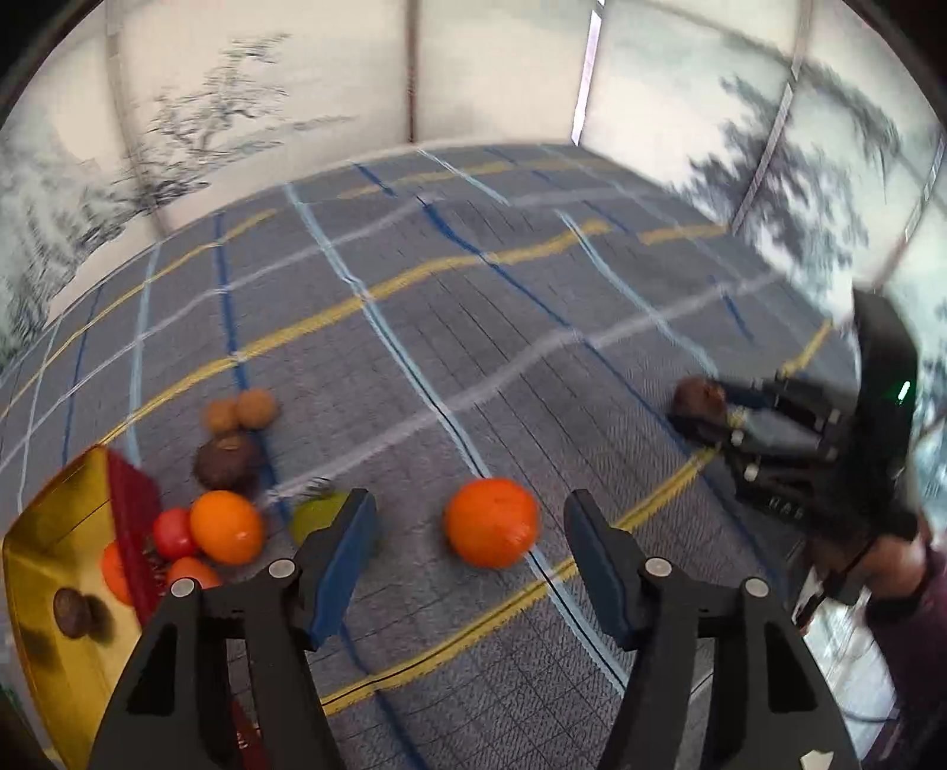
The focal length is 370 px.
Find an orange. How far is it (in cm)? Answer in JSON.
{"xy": [491, 519], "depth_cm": 14.7}
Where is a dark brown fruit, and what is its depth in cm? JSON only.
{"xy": [228, 461], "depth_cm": 15.6}
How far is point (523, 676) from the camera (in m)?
0.132
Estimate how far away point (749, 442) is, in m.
0.151
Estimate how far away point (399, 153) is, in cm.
45.9
